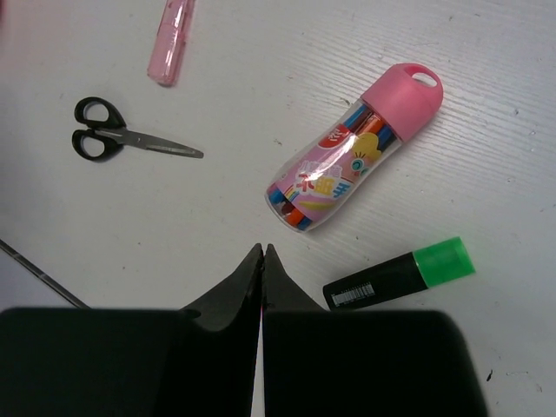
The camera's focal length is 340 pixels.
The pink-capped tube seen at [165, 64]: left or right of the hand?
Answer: left
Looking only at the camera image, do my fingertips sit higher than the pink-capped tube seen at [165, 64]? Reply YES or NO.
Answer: NO
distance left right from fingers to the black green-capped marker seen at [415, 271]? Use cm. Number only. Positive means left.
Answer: -10.0
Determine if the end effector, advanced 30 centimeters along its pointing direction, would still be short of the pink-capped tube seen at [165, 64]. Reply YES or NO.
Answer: NO
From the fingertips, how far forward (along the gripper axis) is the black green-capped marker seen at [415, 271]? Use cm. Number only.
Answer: 3.5
